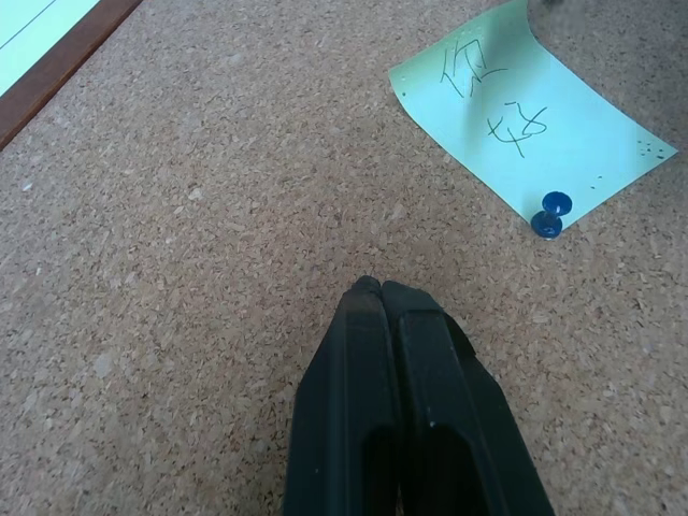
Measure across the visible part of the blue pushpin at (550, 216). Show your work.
True size ≈ 1.3 cm
Edge pixels: (540, 236), (563, 193)
Size in pixels = √((563 − 540)² + (236 − 193)²) = 49 px
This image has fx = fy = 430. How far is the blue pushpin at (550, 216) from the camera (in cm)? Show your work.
Distance from the camera = focal length × true size ÷ size in pixels = 430 × 1.3 ÷ 49 = 11.4 cm
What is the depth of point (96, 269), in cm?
12.0
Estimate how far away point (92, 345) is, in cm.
10.9
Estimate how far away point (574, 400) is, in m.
0.092
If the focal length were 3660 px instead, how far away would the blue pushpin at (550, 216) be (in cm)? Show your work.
Distance from the camera = focal length × true size ÷ size in pixels = 3660 × 1.3 ÷ 49 = 97.1 cm
